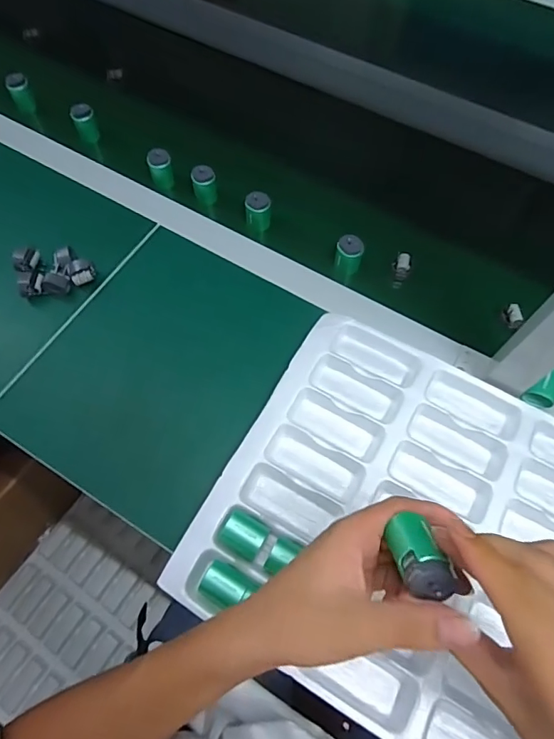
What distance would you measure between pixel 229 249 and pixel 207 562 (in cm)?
35.4

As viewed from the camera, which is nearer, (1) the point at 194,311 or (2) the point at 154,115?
(1) the point at 194,311

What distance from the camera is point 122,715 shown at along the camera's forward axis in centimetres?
29.9

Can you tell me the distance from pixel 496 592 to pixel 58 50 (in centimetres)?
83.8

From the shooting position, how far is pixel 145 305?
1.692 feet

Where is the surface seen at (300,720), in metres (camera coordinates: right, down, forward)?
(0.024, 0.362, 0.482)

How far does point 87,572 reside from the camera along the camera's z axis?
92.0 cm

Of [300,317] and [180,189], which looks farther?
[180,189]

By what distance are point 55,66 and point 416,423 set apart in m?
0.693

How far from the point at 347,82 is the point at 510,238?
64.7cm

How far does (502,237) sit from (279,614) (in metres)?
1.117

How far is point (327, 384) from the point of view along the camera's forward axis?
48.0 cm

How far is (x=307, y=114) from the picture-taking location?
740 millimetres

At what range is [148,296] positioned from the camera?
51.9 centimetres

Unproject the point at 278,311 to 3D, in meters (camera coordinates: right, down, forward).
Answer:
(0.002, -0.067, 0.539)

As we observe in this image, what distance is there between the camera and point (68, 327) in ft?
1.664

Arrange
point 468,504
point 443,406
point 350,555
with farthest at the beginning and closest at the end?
1. point 443,406
2. point 468,504
3. point 350,555

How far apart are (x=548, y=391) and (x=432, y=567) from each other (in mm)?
272

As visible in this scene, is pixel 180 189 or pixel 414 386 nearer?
pixel 414 386

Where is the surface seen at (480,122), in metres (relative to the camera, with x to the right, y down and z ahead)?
(0.300, -0.366, 0.691)

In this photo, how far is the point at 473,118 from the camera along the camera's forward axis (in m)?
0.696

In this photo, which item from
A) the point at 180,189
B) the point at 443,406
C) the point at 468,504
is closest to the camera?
the point at 468,504

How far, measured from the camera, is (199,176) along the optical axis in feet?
1.859
